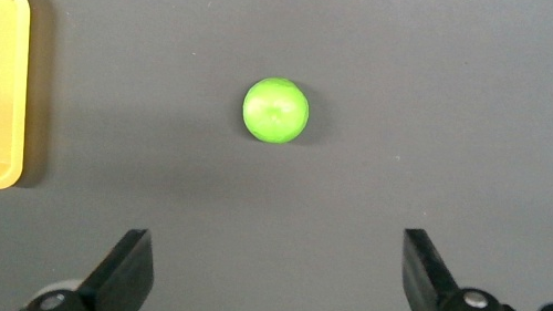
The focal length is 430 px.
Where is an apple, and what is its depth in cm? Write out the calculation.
Location: (275, 110)
Edge pixels: (242, 110), (309, 110)
Size in pixels = 309 − 242 = 67 px
Actual size ≈ 7.5 cm
Depth = focal length × actual size ÷ size in pixels = 430 × 7.5 ÷ 67 = 48.1 cm
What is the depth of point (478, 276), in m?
0.573
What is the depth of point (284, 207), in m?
0.565
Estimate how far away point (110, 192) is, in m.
0.568
